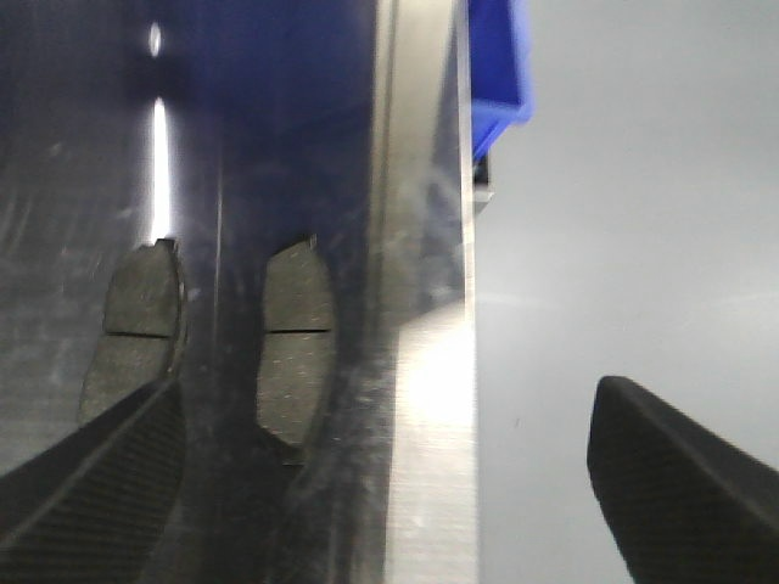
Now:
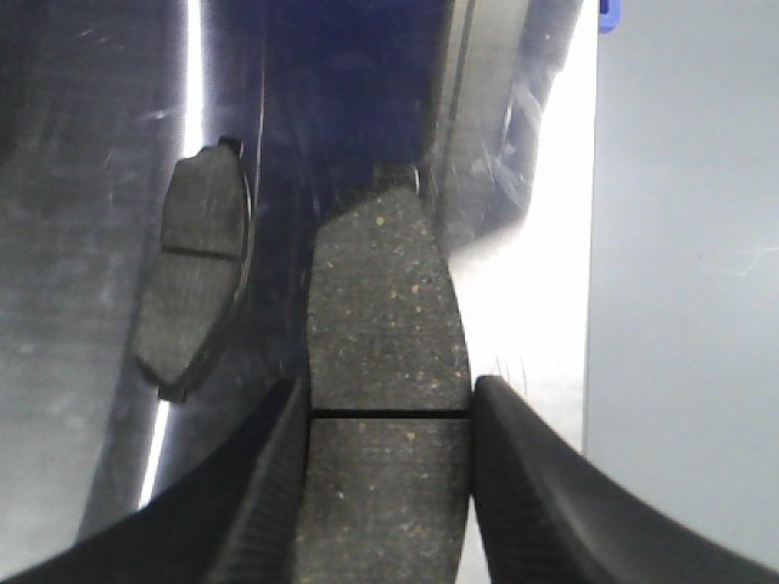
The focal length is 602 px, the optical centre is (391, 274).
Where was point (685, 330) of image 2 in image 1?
hidden
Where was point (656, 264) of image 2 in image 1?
[601, 328]
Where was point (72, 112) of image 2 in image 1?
[30, 221]
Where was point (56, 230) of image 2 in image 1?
[13, 322]
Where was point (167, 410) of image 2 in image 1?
hidden
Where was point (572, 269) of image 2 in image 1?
[460, 332]
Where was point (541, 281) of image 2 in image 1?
[434, 343]
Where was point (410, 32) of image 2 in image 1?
[320, 142]
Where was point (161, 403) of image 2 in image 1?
hidden
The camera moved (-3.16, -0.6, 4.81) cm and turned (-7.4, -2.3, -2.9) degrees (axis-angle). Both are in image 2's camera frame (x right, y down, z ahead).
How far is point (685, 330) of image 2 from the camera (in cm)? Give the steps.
Match in image 1: hidden, so can't triangulate
Depth by eye: about 104.0 cm
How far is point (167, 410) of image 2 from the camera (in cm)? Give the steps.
Match in image 1: hidden, so can't triangulate
Depth by eye: about 24.4 cm
